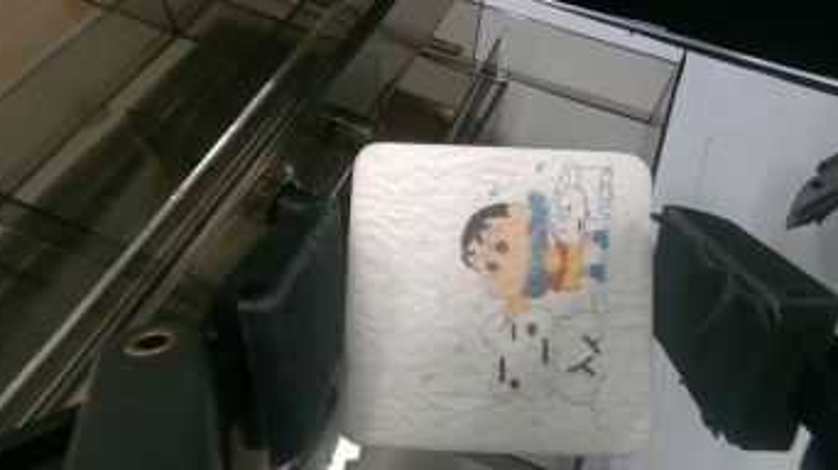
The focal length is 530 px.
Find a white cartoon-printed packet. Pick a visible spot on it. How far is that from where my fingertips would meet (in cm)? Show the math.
Where the fingertips would meet: at (486, 271), depth: about 10.8 cm
White cartoon-printed packet: at (501, 299), depth: about 9.2 cm
Ahead = object depth - fingertip depth = 9.2 - 10.8 = -1.6 cm
Right of the fingertips: about 0.2 cm
Down from the fingertips: about 0.6 cm
Total distance = sqrt(ahead^2 + right^2 + down^2) = sqrt((-1.6)^2 + 0.2^2 + 0.6^2) = 1.7 cm
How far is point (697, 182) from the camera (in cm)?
24.8
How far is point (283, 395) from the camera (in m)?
0.076
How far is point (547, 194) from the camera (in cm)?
9.4
